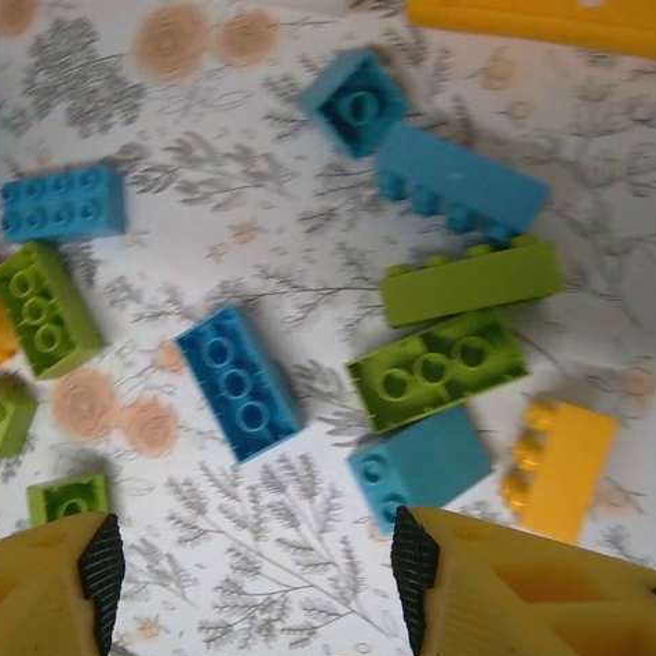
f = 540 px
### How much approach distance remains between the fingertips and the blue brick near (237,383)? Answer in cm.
13.9

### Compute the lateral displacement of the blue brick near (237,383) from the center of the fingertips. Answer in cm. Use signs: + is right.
-0.6

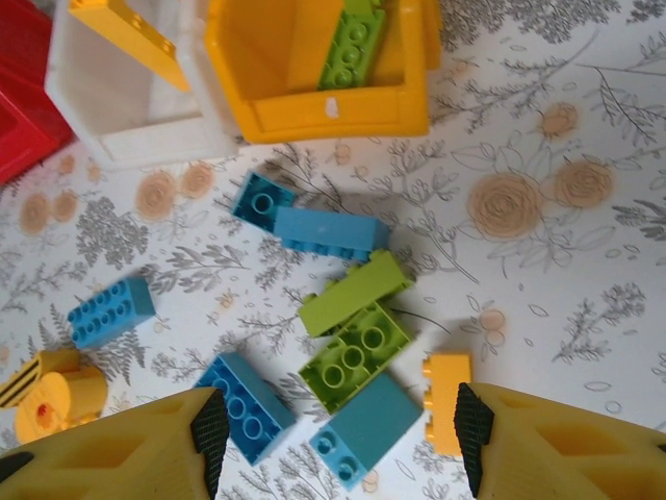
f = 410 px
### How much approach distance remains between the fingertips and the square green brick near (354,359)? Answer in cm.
11.6

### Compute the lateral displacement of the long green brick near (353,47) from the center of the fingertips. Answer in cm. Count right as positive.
1.2

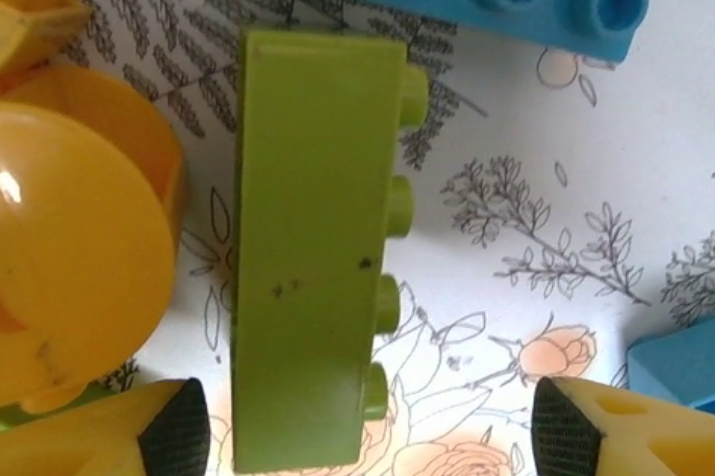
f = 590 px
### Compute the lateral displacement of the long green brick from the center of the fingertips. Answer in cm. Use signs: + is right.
-0.8

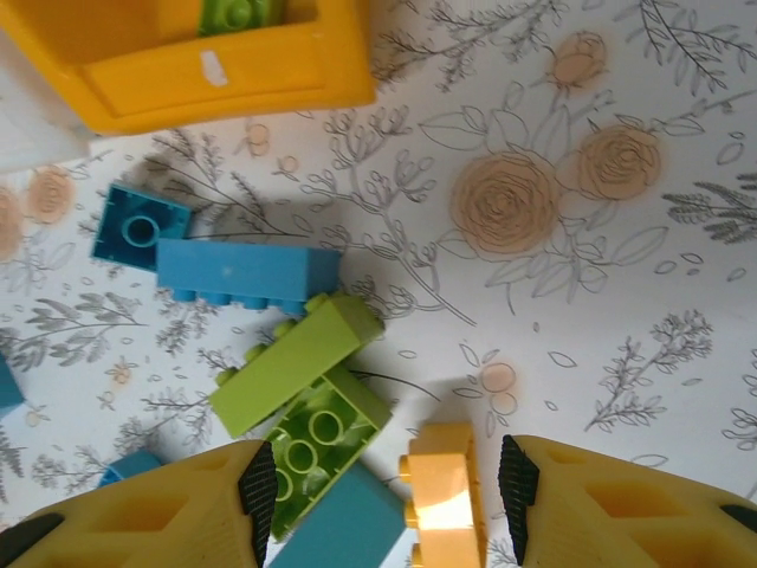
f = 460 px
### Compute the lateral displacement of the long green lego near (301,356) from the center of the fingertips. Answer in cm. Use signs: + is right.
-2.9

